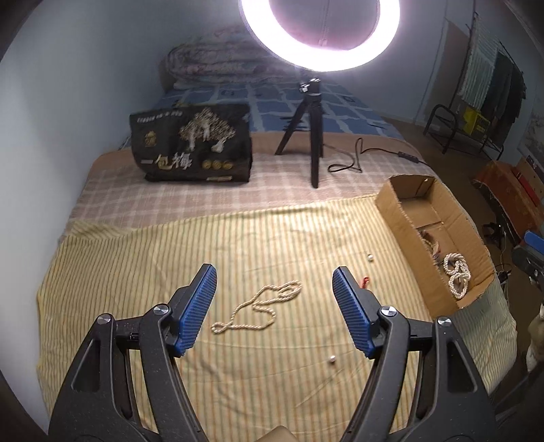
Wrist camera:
Input: what's the real distance point <274, 358> to point <147, 251>
Tell me briefly.
Output: About 238mm.
Input: How far are point <151, 295> and point <267, 187> from each other? Tell me briefly.
Output: Straight line: 270mm.
Input: From this vantage point, how far off is point <151, 295>? Tell me briefly.
Output: It's about 238mm away.
Input: Please tell me the depth of point <147, 251> as seen from the camera. Tell me briefly.
Output: Its depth is about 279mm.
Input: Work out how far point <274, 358> is from the camera's viewpoint. Tell me briefly.
Output: Depth: 204mm.
Input: depth from camera for point <269, 230>
Tell me briefly.
Output: It's roughly 324mm from the lens.
